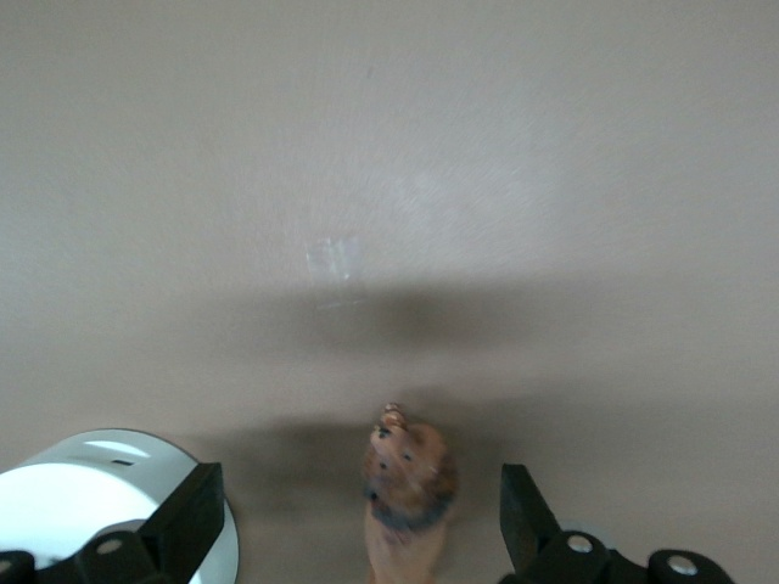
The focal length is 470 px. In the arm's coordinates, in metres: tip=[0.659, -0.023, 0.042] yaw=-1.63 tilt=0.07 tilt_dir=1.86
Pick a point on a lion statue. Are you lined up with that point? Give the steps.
Lion statue: at (408, 479)
Where the gripper would land: (365, 467)
Error right in the picture ≈ 0.015 m
Error up in the picture ≈ -0.001 m
Picture right, in the arm's axes = (cos(yaw), sin(yaw)) = (cos(-1.63), sin(-1.63)) = (-0.059, -0.998)
Picture up, in the arm's axes = (-sin(yaw), cos(yaw)) = (0.998, -0.059)
Move = error right × picture right + error up × picture up = 0.015 × (-0.059, -0.998) + (-0.001) × (0.998, -0.059) = (-0.002, -0.015) m
Target = tip + move = (0.659, -0.023) + (-0.002, -0.015) = (0.657, -0.038) m
Distance to move = √((-0.002)² + (-0.015)²) = 0.015 m
Lined up (within 0.02 m)? 0.015 < 0.02, so yes
